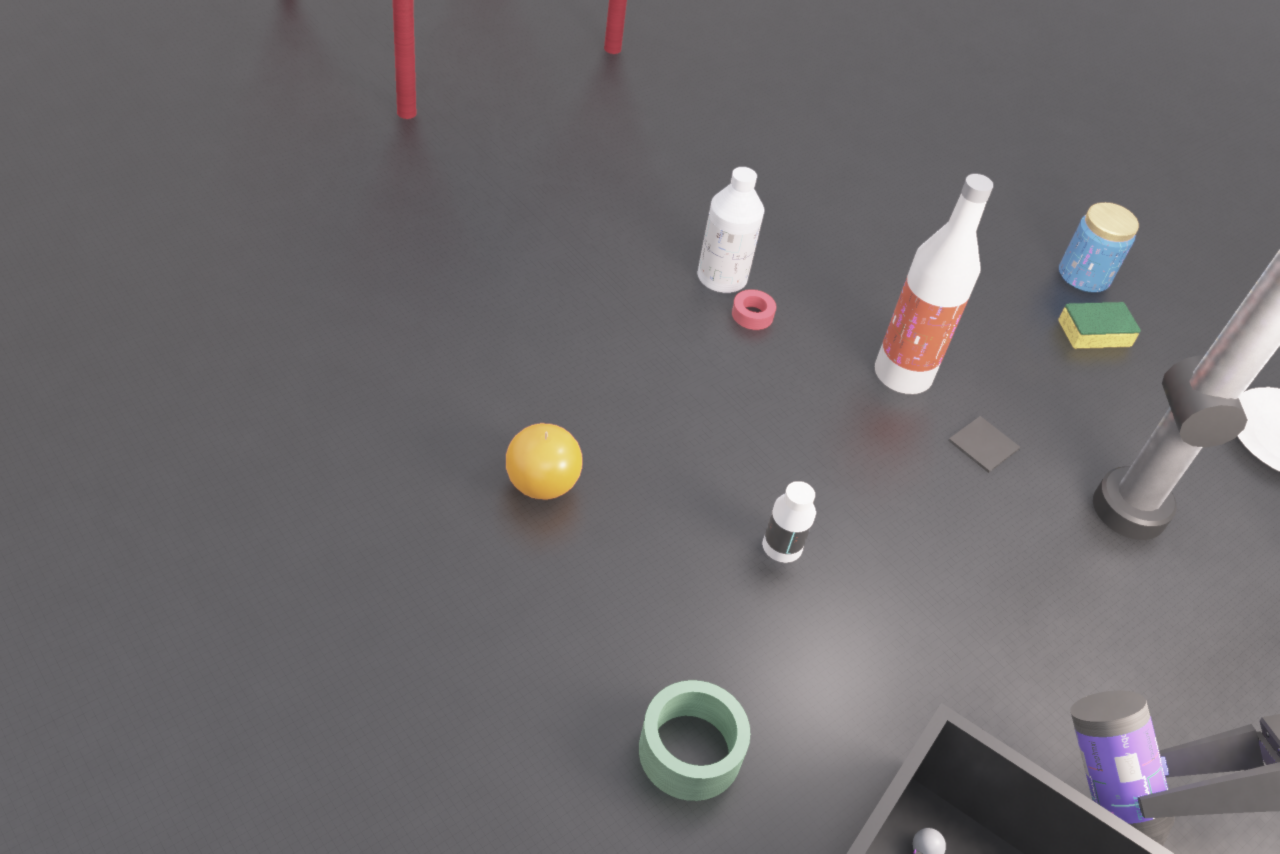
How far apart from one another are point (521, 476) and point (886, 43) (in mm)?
1188

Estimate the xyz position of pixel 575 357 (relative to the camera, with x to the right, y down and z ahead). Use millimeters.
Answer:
(-80, -86, 1508)

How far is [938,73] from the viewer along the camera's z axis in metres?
2.042

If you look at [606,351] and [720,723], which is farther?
[606,351]

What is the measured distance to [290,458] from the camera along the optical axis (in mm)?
1354

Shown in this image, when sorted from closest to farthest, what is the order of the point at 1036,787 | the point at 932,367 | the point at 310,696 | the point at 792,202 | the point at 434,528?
the point at 1036,787, the point at 310,696, the point at 434,528, the point at 932,367, the point at 792,202

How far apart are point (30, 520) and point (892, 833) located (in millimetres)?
923

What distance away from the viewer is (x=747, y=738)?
1.139m

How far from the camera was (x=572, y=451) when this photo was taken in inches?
51.99

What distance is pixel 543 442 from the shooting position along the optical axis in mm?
1310

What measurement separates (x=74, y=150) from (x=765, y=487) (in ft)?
3.443

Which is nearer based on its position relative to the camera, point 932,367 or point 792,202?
point 932,367

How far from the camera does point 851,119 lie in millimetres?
1922

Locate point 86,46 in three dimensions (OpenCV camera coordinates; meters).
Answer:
(-0.827, -0.568, 1.818)

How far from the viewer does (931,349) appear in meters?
1.474

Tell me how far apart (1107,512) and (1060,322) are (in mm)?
340

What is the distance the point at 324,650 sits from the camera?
1203 millimetres
